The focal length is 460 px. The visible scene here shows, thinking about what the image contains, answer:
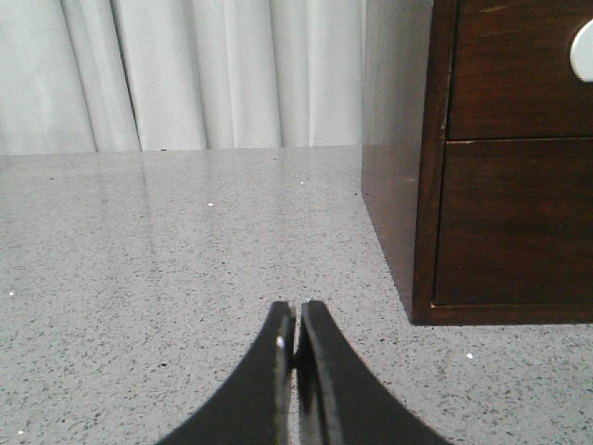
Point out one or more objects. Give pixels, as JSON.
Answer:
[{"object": "white knob", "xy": [584, 51]}]

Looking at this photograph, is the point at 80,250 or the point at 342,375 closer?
the point at 342,375

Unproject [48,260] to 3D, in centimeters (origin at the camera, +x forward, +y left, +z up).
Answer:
(39.1, 21.1, -4.7)

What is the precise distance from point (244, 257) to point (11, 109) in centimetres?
55.8

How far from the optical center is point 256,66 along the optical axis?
70.0cm

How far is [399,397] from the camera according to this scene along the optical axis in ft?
0.761

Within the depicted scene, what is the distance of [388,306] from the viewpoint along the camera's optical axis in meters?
0.307

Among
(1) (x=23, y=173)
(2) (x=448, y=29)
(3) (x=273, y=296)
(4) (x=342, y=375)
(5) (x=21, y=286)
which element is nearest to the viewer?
(4) (x=342, y=375)

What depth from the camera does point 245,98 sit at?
0.719 metres

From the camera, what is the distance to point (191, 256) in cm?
38.8

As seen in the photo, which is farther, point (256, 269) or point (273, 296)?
point (256, 269)

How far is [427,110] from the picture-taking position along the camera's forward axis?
24.1 centimetres

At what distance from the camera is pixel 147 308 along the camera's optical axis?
31.5 centimetres

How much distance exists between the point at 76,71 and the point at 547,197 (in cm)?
68.0

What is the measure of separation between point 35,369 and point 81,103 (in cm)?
55.3

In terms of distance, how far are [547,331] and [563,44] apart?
0.538ft

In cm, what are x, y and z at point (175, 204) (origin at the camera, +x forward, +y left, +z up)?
(51.0, 13.5, 0.0)

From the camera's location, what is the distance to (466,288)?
0.901ft
